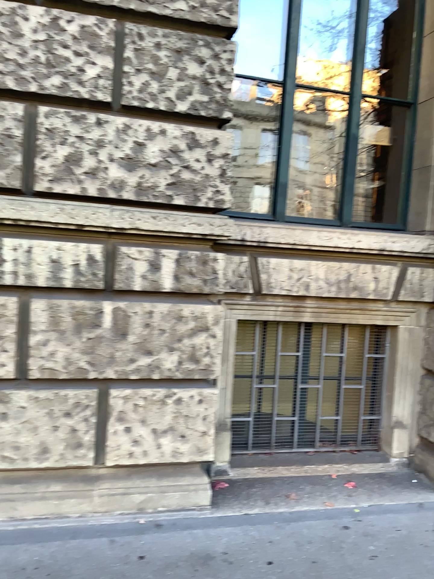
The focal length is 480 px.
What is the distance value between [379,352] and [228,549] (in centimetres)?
185

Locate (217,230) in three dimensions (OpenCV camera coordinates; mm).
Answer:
(5, -314, 2879)

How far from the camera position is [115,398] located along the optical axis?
2752mm

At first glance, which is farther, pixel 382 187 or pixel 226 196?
pixel 382 187

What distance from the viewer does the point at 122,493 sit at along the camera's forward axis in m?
2.79

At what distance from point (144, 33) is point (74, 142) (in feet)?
2.34

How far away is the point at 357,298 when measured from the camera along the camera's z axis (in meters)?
3.46

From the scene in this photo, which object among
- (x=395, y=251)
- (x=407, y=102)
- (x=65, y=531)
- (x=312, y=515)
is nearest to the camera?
(x=65, y=531)

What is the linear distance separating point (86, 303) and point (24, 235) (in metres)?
0.49

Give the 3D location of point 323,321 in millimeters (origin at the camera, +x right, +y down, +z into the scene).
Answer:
(786, 279, 3525)

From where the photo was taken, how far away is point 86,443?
273 cm

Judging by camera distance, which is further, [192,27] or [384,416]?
[384,416]

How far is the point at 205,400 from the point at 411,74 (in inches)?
116

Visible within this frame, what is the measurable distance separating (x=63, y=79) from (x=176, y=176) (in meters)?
0.78

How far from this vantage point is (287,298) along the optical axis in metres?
3.33

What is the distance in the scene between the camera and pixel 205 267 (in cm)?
283

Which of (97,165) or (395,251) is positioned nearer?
(97,165)

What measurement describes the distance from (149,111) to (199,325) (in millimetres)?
1252

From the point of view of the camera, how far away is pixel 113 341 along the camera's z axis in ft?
8.93

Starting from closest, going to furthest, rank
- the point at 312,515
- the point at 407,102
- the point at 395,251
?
the point at 312,515 < the point at 395,251 < the point at 407,102

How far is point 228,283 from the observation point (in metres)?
3.01

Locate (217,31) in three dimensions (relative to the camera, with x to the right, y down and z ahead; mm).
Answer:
(5, -1446, 2764)

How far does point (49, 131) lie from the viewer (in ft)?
8.44
